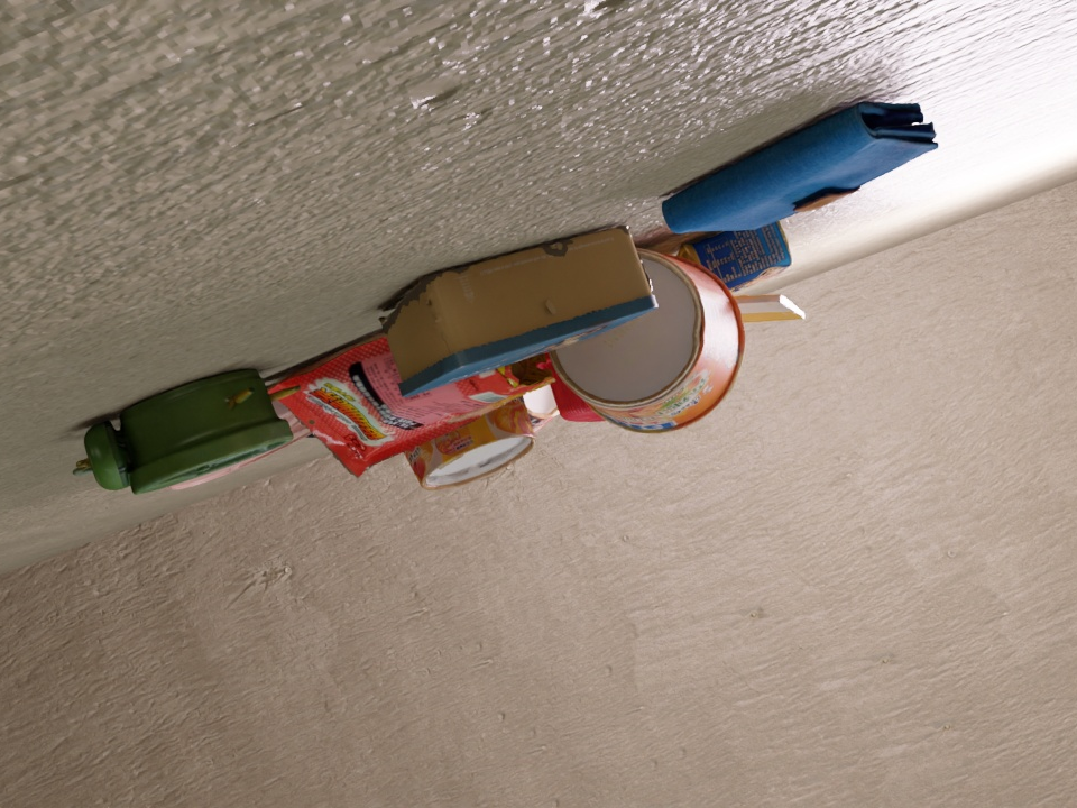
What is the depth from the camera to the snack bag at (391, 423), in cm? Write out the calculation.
Opposite edges: (334, 456), (545, 354)
True size across the line of sight: about 18.2 cm
Size in the image = sqrt((545 - 334)^2 + (456 - 354)^2) = 234 px
Focal length: about 1030 px
Depth = focal length * true size / size in the image = 1030 * 18.2 / 234 = 80.1 cm
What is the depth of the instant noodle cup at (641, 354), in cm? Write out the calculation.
Opposite edges: (718, 278), (601, 416)
True size across the line of sight: about 14.2 cm
Size in the image = sqrt((718 - 601)^2 + (416 - 278)^2) = 181 px
Depth = focal length * true size / size in the image = 1030 * 14.2 / 181 = 80.8 cm
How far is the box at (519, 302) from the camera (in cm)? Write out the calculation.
Opposite edges: (388, 346), (641, 263)
True size across the line of sight: about 17.1 cm
Size in the image = sqrt((641 - 388)^2 + (346 - 263)^2) = 266 px
Depth = focal length * true size / size in the image = 1030 * 17.1 / 266 = 66.2 cm
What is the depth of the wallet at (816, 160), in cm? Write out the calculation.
Opposite edges: (672, 232), (922, 113)
True size across the line of sight: about 16.5 cm
Size in the image = sqrt((922 - 672)^2 + (232 - 113)^2) = 277 px
Depth = focal length * true size / size in the image = 1030 * 16.5 / 277 = 61.4 cm
